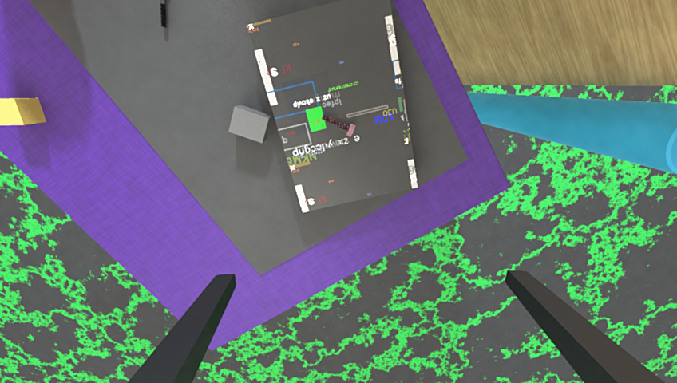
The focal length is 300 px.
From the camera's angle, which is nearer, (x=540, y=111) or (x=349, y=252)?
(x=349, y=252)

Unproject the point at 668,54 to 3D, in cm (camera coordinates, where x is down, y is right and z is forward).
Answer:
(-18.3, 44.2, 39.7)

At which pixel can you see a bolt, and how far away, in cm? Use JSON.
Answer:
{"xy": [340, 125], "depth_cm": 33.8}

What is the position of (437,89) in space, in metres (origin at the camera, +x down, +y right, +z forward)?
(-0.126, 0.122, 0.369)

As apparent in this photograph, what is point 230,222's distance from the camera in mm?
423

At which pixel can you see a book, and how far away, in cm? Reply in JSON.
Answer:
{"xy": [344, 88], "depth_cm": 33.3}

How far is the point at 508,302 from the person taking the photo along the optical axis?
5.314 ft

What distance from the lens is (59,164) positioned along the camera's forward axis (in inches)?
15.51

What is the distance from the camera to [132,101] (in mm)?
366

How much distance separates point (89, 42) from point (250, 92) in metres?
0.188

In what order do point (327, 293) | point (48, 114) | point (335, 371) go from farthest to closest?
point (335, 371) → point (327, 293) → point (48, 114)

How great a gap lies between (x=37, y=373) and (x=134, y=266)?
2174 mm

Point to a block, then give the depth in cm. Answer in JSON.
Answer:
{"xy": [250, 124], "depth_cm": 35.0}

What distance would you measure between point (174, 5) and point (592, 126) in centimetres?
62.7

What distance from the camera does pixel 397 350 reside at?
1.726 metres

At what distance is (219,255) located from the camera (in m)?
0.444

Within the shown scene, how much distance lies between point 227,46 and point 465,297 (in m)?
1.669

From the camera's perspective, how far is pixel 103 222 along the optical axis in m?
0.423

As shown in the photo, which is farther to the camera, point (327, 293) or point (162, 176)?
point (327, 293)

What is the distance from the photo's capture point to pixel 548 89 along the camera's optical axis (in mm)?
1247
